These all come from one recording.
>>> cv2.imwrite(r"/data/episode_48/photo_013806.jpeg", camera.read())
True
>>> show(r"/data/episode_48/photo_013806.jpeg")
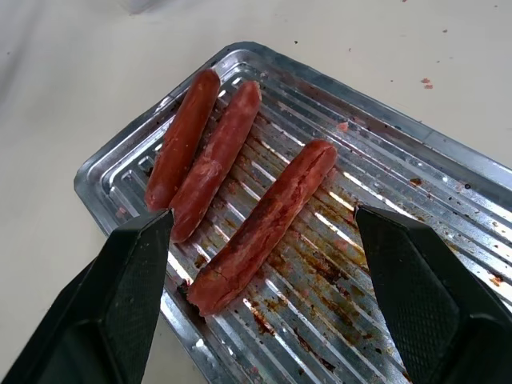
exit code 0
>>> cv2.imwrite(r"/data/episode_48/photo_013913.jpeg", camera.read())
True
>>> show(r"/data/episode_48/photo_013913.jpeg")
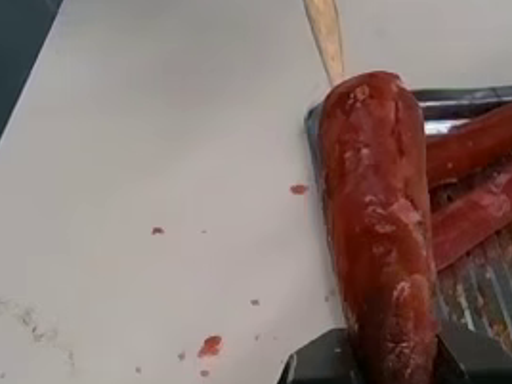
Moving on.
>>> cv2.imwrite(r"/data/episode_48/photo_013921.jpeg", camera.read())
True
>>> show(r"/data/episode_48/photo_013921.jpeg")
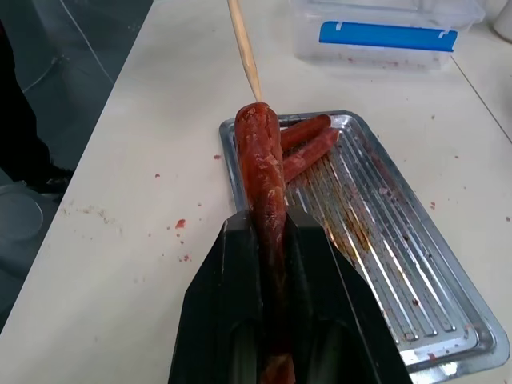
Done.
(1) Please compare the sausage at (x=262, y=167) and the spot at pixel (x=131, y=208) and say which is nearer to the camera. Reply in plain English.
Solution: Between the sausage at (x=262, y=167) and the spot at pixel (x=131, y=208), the one more in the foreground is the sausage at (x=262, y=167).
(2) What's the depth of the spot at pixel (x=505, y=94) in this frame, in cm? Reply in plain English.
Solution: The spot at pixel (x=505, y=94) appears at a camera distance of 36.3 cm.
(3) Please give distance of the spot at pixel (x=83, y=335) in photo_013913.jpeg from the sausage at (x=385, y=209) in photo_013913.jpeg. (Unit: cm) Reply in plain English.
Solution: distance from the spot at pixel (x=83, y=335) in photo_013913.jpeg to the sausage at (x=385, y=209) in photo_013913.jpeg is roughly 14.7 cm
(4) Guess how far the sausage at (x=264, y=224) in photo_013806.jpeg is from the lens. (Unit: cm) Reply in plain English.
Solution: The sausage at (x=264, y=224) in photo_013806.jpeg lies at roughly 12.7 cm from the camera.
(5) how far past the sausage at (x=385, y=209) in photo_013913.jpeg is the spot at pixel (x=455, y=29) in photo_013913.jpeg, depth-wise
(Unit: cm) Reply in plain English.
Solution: The depth gap between the sausage at (x=385, y=209) in photo_013913.jpeg and the farther spot at pixel (x=455, y=29) in photo_013913.jpeg is 23.1 cm.
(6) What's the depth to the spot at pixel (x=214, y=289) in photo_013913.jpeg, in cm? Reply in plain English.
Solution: The camera depth at the spot at pixel (x=214, y=289) in photo_013913.jpeg is 23.0 cm.
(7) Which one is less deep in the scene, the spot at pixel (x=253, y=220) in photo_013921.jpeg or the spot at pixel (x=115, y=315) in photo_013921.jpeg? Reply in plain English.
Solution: From the camera's viewpoint, the closer of the spot at pixel (x=253, y=220) in photo_013921.jpeg and the spot at pixel (x=115, y=315) in photo_013921.jpeg is the spot at pixel (x=253, y=220) in photo_013921.jpeg.
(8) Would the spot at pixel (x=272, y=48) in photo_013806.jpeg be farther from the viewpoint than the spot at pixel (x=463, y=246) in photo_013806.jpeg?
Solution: Yes.
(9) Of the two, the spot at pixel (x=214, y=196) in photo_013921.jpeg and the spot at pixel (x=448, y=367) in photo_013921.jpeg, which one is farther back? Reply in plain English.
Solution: Depth comparison of the spot at pixel (x=214, y=196) in photo_013921.jpeg and the spot at pixel (x=448, y=367) in photo_013921.jpeg: the farther is the spot at pixel (x=214, y=196) in photo_013921.jpeg.
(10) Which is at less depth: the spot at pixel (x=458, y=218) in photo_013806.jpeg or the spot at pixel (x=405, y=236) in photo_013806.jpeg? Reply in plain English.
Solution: Depth-wise, of the spot at pixel (x=458, y=218) in photo_013806.jpeg and the spot at pixel (x=405, y=236) in photo_013806.jpeg, the nearer is the spot at pixel (x=405, y=236) in photo_013806.jpeg.
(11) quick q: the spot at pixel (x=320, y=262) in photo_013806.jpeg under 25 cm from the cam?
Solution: Yes.
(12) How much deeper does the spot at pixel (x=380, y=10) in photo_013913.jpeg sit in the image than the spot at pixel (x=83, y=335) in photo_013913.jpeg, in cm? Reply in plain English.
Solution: The camera's distance to the spot at pixel (x=380, y=10) in photo_013913.jpeg is greater than its distance to the spot at pixel (x=83, y=335) in photo_013913.jpeg by 11.4 cm.
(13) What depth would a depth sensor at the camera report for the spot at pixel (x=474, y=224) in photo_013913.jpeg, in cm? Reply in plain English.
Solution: The estimated depth of the spot at pixel (x=474, y=224) in photo_013913.jpeg from the camera is 22.3 cm.
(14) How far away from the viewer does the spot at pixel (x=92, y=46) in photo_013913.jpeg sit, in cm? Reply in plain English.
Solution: Seen from the camera, the spot at pixel (x=92, y=46) in photo_013913.jpeg lies at a depth of 31.3 cm.
